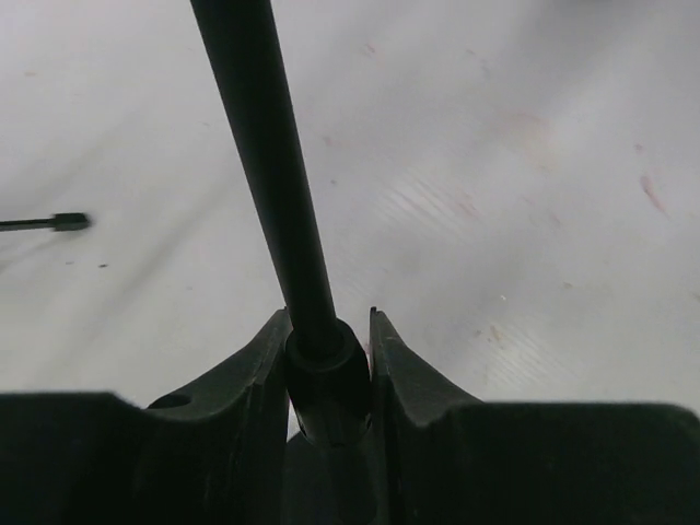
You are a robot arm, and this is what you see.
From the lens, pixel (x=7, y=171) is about 12 inches away.
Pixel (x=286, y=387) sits 4 inches from the camera.
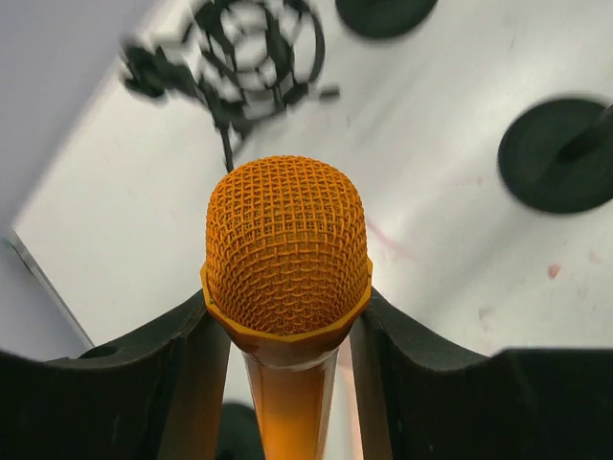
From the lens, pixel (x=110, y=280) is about 20 inches away.
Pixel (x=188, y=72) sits 10 inches from the camera.
